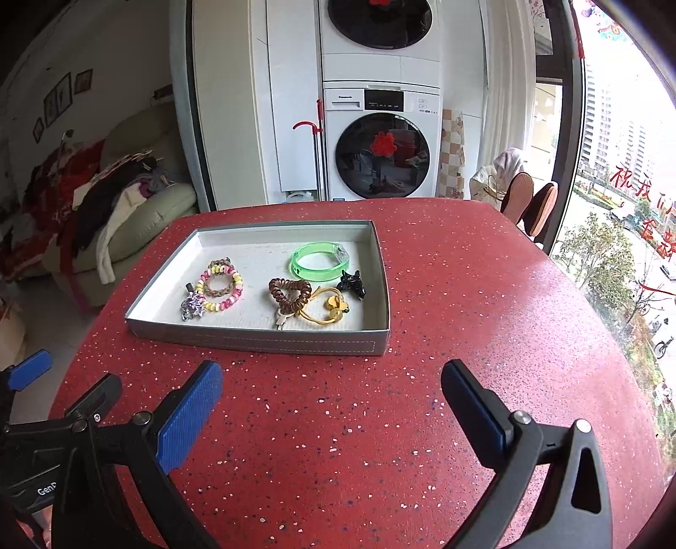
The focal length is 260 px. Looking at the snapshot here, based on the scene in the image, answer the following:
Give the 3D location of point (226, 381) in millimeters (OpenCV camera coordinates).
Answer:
(-97, 85, 216)

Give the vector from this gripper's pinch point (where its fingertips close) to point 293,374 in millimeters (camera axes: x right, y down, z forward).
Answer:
(-34, 40, 94)

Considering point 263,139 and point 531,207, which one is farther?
point 263,139

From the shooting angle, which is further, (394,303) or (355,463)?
(394,303)

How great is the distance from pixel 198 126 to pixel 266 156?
35.9cm

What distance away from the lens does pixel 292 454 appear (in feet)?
0.543

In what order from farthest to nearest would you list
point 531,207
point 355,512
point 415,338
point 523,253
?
point 531,207, point 523,253, point 415,338, point 355,512

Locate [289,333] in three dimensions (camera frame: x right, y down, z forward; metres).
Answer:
(-0.035, 0.037, 0.215)

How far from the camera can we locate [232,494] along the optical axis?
5.36 inches

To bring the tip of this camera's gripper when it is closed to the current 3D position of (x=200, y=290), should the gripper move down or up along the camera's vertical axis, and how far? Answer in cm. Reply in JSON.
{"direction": "up", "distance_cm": 3.5}

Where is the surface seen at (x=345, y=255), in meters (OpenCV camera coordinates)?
(0.018, -0.043, 0.335)

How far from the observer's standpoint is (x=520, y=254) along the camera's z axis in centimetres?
35.8

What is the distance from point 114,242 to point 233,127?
2.276 ft

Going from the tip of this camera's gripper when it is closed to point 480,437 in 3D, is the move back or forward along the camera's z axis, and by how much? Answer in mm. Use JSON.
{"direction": "back", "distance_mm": 62}

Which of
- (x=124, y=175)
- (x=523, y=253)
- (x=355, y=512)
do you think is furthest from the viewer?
(x=124, y=175)

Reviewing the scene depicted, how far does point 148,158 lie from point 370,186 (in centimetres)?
119.8

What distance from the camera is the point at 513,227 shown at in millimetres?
432

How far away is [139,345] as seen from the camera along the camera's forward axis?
24.6 cm

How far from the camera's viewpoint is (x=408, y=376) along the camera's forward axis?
0.215 meters

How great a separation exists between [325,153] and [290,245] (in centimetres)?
101.3

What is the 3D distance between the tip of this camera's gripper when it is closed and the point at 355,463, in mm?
97

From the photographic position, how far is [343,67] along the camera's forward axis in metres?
0.903

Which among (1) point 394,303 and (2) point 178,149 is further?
(2) point 178,149

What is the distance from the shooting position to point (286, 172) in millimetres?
1310

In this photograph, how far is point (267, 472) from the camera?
0.502 ft

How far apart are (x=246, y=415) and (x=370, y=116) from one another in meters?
1.320

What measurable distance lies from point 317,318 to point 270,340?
0.063 m
